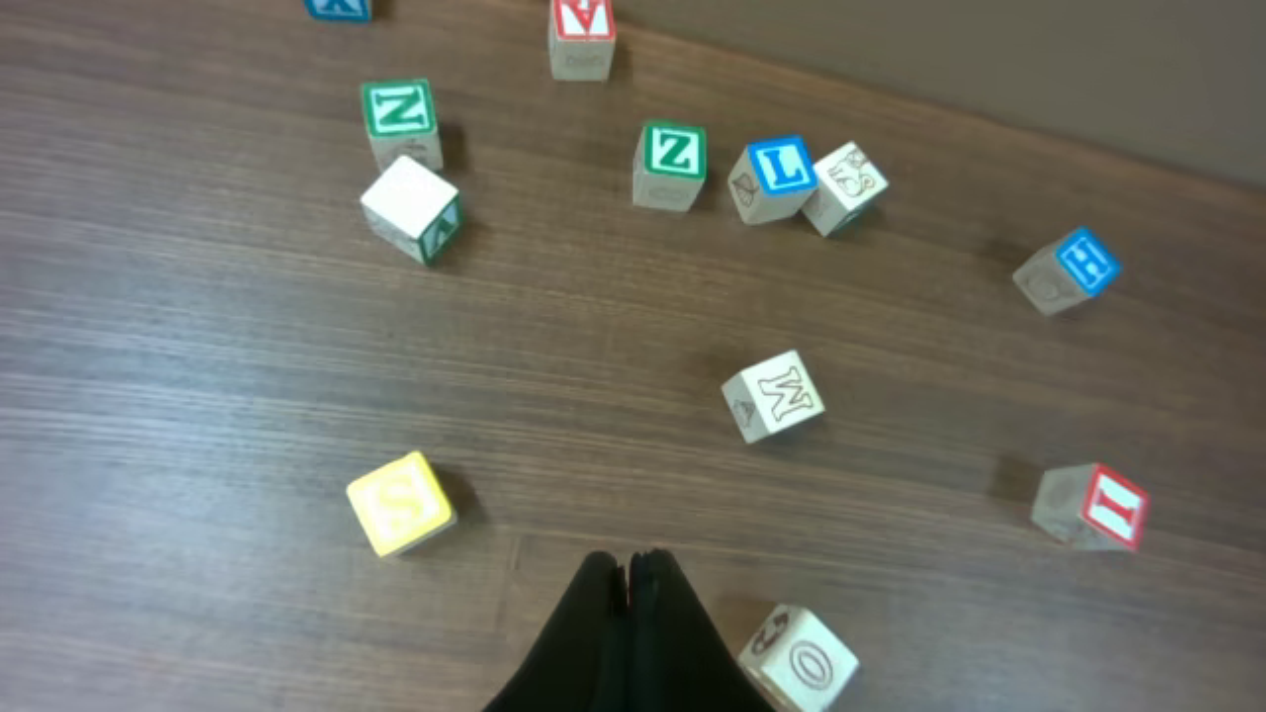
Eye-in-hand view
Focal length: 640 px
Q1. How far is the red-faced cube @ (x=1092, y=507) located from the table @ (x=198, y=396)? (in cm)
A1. roughly 39.4 centimeters

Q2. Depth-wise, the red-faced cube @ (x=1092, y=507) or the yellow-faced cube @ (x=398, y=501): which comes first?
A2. the yellow-faced cube

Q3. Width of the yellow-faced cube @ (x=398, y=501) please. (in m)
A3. roughly 0.031 meters

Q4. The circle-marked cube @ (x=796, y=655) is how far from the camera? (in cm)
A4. roughly 24.7 centimeters

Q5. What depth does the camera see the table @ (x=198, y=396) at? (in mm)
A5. roughly 266 millimeters

